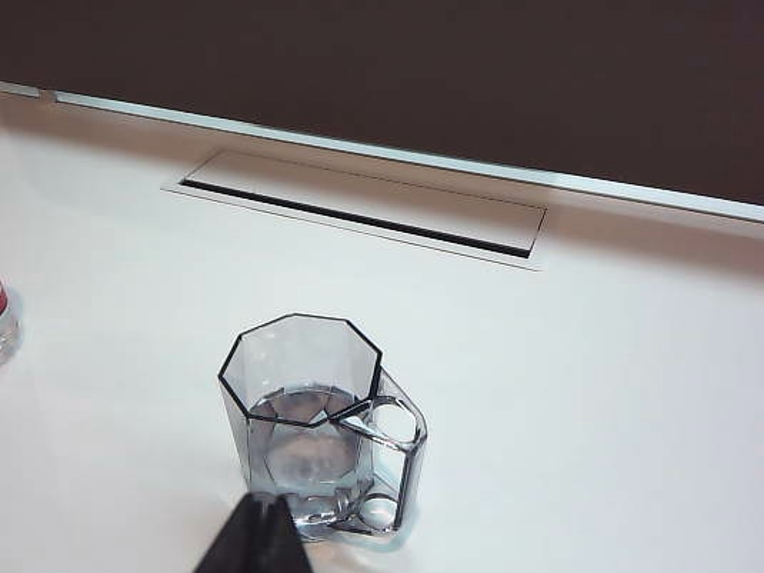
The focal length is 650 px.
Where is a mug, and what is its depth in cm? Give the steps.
Position in the image: (309, 387)
Edge pixels: (299, 315), (355, 532)
Size in the image = sqrt((355 - 299)^2 + (532 - 315)^2) = 224 px
True size: about 12.0 cm
Depth = focal length * true size / size in the image = 650 * 12.0 / 224 = 34.8 cm
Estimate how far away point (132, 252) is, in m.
0.595
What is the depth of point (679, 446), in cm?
40.4
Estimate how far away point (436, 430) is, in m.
0.418
